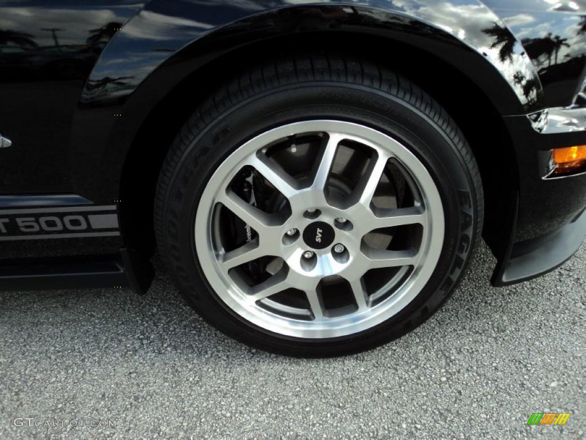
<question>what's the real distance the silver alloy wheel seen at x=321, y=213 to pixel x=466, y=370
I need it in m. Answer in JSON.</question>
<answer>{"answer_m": 0.48}</answer>
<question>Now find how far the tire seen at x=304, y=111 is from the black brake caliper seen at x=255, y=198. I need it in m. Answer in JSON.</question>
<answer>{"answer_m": 0.27}</answer>
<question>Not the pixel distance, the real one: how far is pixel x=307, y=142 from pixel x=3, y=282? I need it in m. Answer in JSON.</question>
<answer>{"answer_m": 0.71}</answer>
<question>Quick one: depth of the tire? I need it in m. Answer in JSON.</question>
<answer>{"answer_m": 1.37}</answer>
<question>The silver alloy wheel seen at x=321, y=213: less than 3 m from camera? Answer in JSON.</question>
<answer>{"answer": true}</answer>
